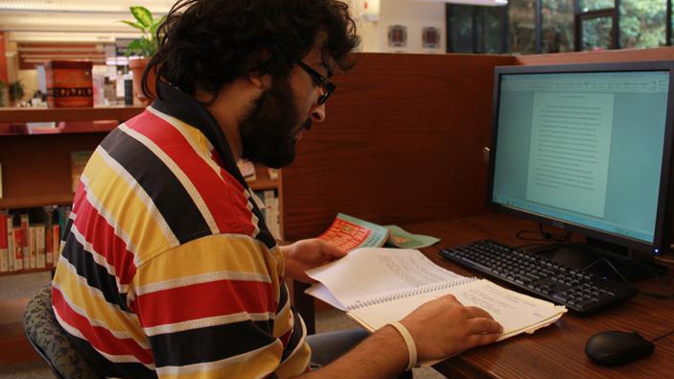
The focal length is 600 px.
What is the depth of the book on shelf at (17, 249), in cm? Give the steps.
Endpoints: (17, 227), (16, 271)
Real size ≈ 20.8 cm
Apparent size = √((17 - 16)² + (271 - 227)²) = 44 px
Depth = focal length · real size / apparent size = 600 · 20.8 / 44 = 283.6 cm
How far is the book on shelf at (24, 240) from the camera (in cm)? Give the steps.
Endpoints: (23, 214), (23, 270)
Real size ≈ 26.6 cm
Apparent size = 270 - 214 = 56 px
Depth = focal length · real size / apparent size = 600 · 26.6 / 56 = 285.0 cm
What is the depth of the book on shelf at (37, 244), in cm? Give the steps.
Endpoints: (37, 225), (38, 268)
Real size ≈ 21.0 cm
Apparent size = √((38 - 37)² + (268 - 225)²) = 43 px
Depth = focal length · real size / apparent size = 600 · 21.0 / 43 = 293.0 cm
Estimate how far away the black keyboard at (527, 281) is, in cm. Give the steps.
Endpoints: (446, 248), (617, 304)
Real size ≈ 33.3 cm
Apparent size = √((617 - 446)² + (304 - 248)²) = 180 px
Depth = focal length · real size / apparent size = 600 · 33.3 / 180 = 111.0 cm
